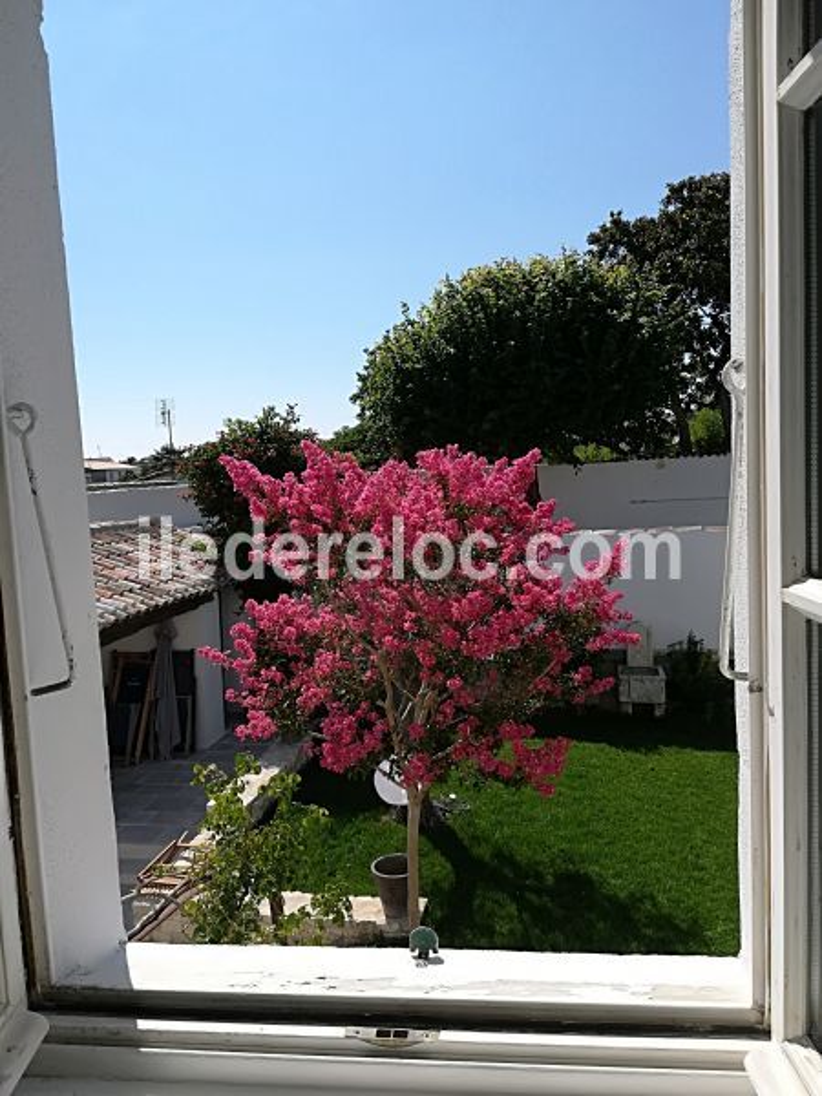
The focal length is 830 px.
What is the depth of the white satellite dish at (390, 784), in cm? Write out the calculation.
Opposite edges: (382, 761), (405, 807)
True size ~ 25.4 cm
Size in the image = sqrt((405 - 382)**2 + (807 - 761)**2) = 51 px
Depth = focal length * true size / size in the image = 830 * 25.4 / 51 = 413.4 cm
